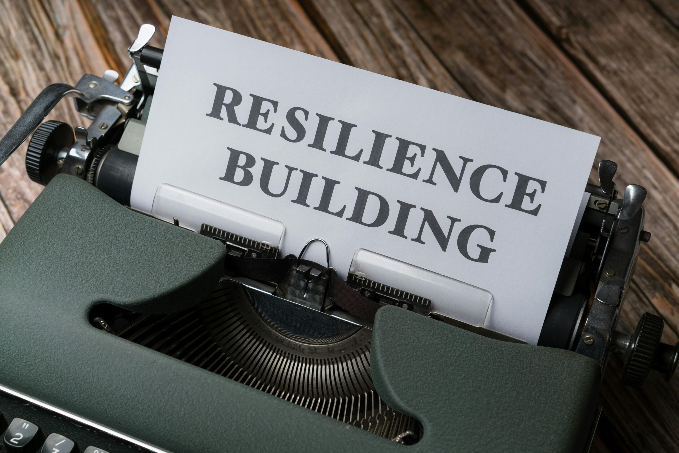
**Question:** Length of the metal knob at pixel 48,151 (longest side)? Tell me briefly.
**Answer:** It's about 3.4 cm long.

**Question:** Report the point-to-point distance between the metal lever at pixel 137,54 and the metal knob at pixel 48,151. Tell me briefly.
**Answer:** They're about 6.9 cm apart.

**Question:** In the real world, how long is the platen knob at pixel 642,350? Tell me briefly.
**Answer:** Roughly 3.5 cm.

